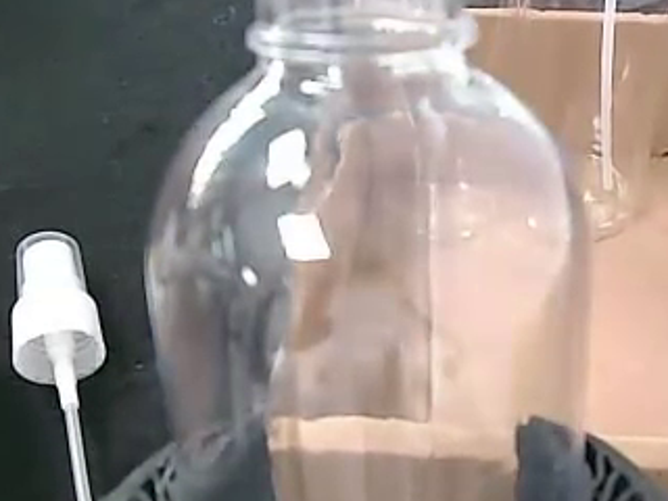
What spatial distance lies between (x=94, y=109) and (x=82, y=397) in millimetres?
102

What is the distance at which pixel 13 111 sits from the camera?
1.025ft

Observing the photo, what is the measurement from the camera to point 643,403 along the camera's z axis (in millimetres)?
228

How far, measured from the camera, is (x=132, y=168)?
0.29 m

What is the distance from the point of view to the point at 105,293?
269 mm

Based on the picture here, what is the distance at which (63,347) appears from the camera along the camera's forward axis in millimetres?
248

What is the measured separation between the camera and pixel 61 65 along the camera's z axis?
32.3 centimetres

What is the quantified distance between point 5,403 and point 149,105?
0.11 m

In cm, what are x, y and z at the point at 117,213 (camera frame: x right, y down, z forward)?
(-6.2, -1.0, 28.4)

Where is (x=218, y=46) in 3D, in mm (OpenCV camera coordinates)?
(-38, -68, 324)

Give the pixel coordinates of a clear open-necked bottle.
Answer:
(372, 270)

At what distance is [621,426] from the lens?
0.22 meters

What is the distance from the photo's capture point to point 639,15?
0.759 feet
